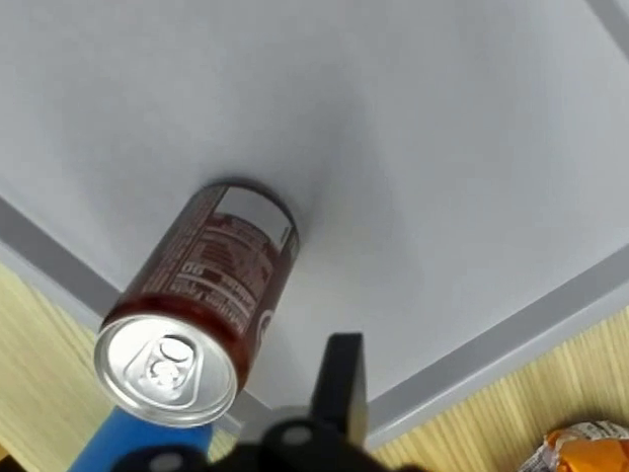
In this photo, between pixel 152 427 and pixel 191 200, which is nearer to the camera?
pixel 191 200

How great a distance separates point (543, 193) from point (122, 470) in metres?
0.259

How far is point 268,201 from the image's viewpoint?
1.133 feet

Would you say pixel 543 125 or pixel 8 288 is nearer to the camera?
pixel 543 125

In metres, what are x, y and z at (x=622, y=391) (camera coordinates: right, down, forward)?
(0.166, 0.084, 0.378)

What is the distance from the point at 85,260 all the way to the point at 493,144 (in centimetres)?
21.5

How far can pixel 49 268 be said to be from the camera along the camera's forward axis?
391 mm

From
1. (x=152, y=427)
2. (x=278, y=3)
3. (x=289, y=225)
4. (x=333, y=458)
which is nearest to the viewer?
(x=333, y=458)

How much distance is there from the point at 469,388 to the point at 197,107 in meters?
0.192

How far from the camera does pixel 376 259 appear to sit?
1.189 ft

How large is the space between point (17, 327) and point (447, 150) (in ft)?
0.863

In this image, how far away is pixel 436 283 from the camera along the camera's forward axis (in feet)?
1.190

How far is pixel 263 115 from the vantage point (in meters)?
0.334

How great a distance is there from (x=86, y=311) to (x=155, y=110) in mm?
117

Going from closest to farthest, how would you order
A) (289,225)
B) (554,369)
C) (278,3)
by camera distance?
(278,3) < (289,225) < (554,369)

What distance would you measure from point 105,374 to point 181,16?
0.481ft

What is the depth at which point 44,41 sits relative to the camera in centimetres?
33.8

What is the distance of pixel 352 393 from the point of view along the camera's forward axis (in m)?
0.130

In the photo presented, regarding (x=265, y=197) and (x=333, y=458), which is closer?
(x=333, y=458)

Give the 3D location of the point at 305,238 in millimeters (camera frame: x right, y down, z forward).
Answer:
(-4, 1, 364)

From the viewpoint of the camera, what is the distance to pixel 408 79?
1.024 feet

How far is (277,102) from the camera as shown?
33.0 cm

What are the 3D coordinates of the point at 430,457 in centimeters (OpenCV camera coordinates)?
(7.0, 13.3, 43.2)
